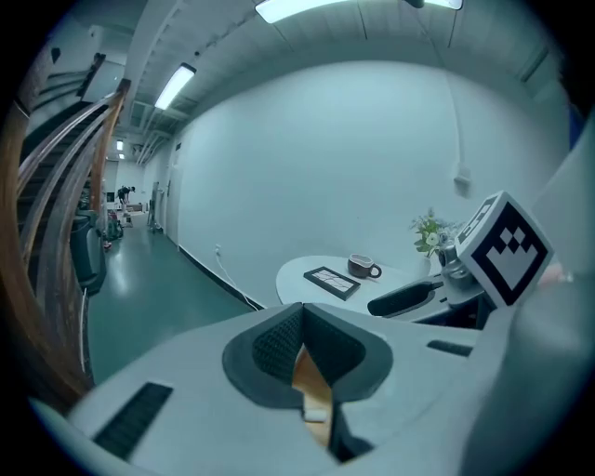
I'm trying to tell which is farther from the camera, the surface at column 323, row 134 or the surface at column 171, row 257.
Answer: The surface at column 171, row 257
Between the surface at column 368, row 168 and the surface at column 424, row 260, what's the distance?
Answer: About 53.3cm
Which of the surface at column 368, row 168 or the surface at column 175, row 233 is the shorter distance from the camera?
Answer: The surface at column 368, row 168
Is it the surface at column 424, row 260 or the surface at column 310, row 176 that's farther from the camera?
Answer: The surface at column 310, row 176
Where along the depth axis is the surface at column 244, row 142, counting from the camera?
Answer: About 104.6cm
